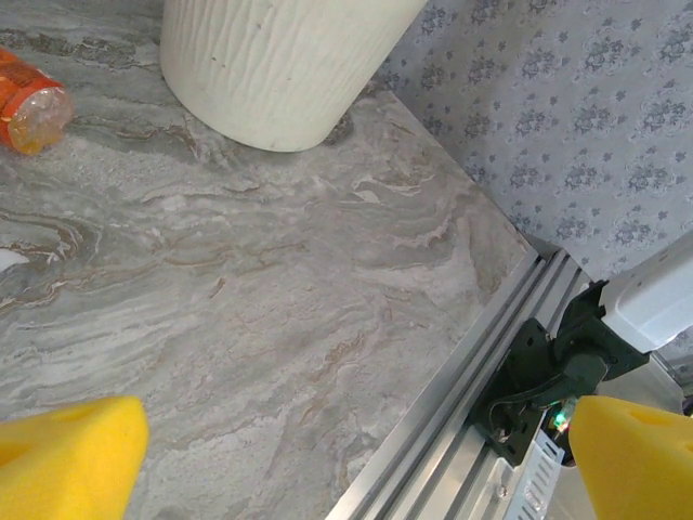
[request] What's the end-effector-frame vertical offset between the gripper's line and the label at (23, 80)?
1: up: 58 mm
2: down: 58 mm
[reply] 1
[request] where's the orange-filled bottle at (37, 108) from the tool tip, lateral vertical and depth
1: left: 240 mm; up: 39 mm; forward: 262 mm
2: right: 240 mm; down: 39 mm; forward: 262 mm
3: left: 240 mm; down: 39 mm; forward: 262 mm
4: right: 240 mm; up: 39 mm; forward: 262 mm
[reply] 1
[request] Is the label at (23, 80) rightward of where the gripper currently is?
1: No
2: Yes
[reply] 1
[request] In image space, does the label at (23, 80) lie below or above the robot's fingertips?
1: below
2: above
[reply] 2
